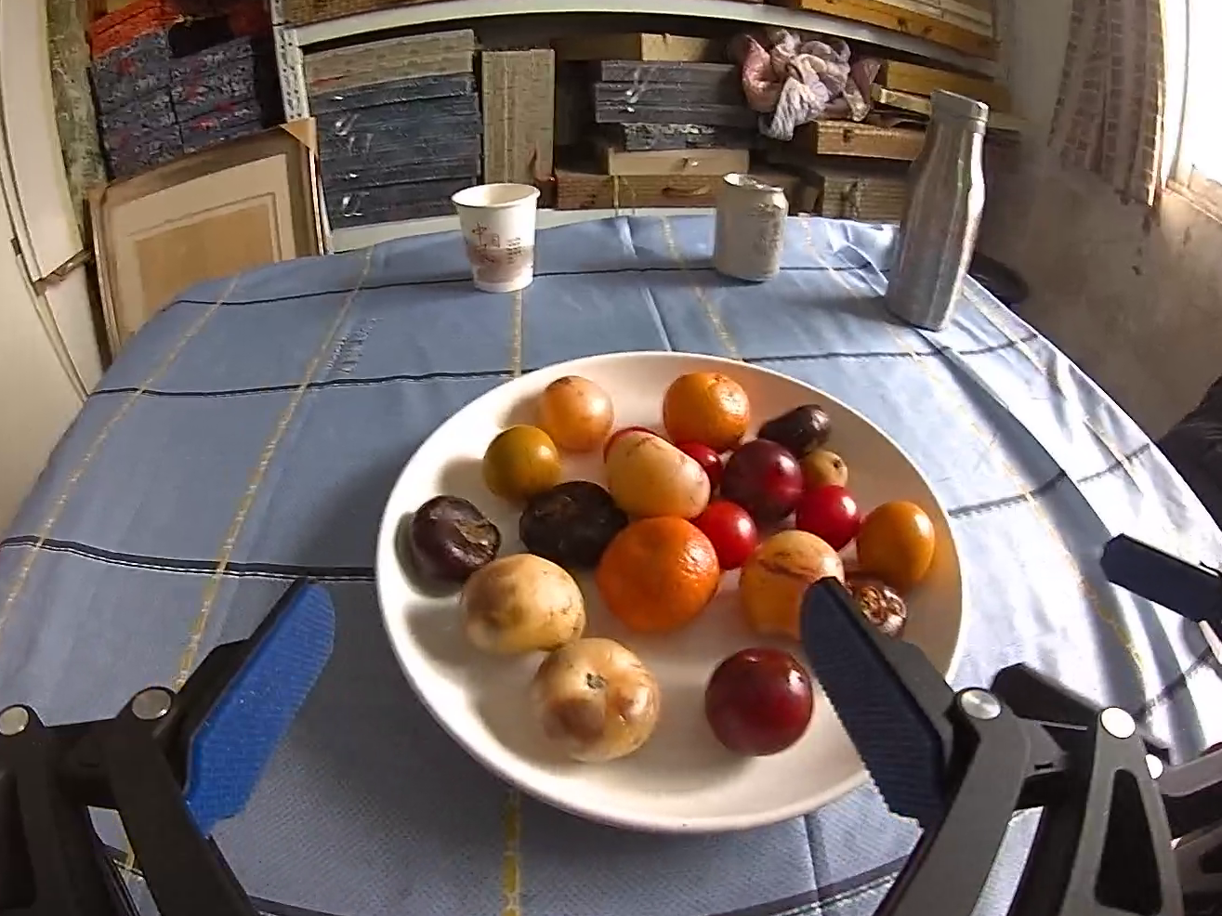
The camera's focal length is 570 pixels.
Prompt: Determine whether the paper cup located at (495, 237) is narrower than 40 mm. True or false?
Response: False

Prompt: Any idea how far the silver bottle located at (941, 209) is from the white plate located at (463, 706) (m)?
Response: 0.488 m

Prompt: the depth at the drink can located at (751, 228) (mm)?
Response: 463 mm

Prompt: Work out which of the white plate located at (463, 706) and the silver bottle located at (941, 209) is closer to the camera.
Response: The white plate

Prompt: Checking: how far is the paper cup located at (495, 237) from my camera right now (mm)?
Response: 455 mm

